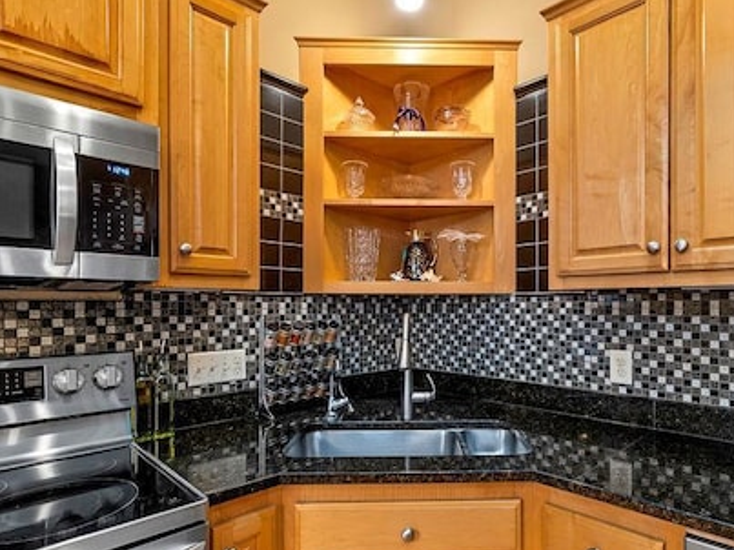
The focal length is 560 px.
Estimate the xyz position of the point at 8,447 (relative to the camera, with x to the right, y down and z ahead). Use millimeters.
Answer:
(-835, 408, 1394)

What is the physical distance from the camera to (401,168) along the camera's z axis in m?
2.21

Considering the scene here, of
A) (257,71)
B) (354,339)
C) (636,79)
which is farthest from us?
(354,339)

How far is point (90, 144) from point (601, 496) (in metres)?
1.34

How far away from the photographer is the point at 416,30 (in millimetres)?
2472

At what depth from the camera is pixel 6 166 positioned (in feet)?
3.84

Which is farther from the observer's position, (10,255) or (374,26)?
(374,26)

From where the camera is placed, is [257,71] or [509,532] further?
[257,71]

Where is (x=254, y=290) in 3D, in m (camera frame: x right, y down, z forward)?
(-0.32, 0.05, 1.66)

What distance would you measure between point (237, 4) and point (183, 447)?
1.24 metres

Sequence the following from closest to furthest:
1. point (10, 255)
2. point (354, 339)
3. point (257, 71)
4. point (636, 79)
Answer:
point (10, 255) < point (636, 79) < point (257, 71) < point (354, 339)

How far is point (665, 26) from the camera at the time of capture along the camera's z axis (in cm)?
133

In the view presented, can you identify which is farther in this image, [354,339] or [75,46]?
[354,339]

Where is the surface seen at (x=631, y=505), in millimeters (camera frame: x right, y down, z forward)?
(558, 486, 1108)

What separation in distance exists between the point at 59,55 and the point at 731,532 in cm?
163

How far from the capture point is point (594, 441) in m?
1.53

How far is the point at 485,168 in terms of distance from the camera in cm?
196

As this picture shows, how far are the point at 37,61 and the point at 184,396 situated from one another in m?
0.98

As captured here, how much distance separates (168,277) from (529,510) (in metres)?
1.08

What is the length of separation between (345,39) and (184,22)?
0.57 m

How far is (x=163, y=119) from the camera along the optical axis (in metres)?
1.47

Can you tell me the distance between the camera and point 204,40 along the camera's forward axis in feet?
5.12

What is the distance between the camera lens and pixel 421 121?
6.62 ft
